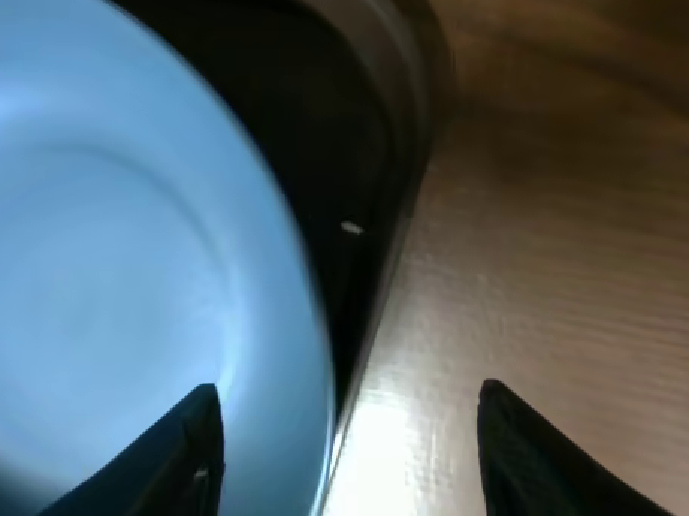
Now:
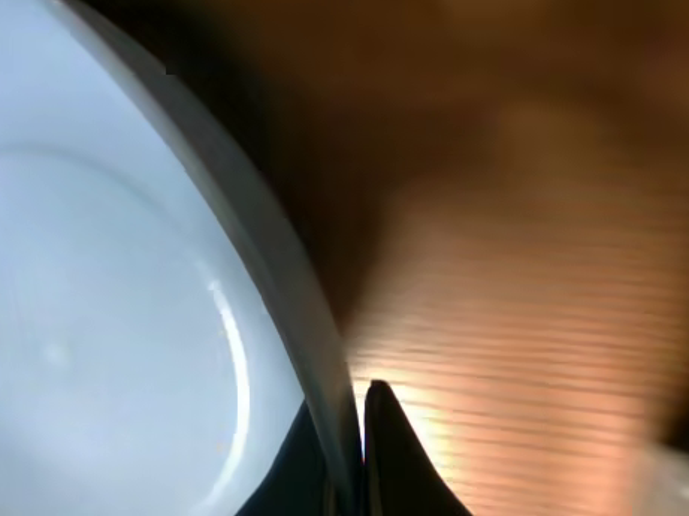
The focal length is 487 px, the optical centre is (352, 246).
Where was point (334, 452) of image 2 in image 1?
on the gripper
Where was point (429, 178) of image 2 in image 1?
[571, 172]
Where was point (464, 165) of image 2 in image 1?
[611, 162]
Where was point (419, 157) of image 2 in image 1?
[563, 149]
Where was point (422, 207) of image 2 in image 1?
[558, 202]
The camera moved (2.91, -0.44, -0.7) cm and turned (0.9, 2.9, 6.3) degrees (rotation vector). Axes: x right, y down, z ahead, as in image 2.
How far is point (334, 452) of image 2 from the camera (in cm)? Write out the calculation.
Same point in image 1: it moves with the camera, so can't triangulate
Estimated depth ≈ 7.5 cm
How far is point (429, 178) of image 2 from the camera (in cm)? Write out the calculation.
Same point in image 1: (571, 172)
Lens distortion: small
Corrected for the turn = (571, 172) rotated by (-0.9, -2.9, -6.3) degrees = (533, 160)
Disparity in x = 533 - 429 = 104 px
Pixels from centre = 533 - 352 = 181 px
Depth = (focal length × move right - pixels from centre × move ahead) / disparity = (487 × 2.91 - 181 × (-0.7)) / 104 = (1417.17 - (-126.7)) / 104 = 1543.87 / 104 = 14.8 cm
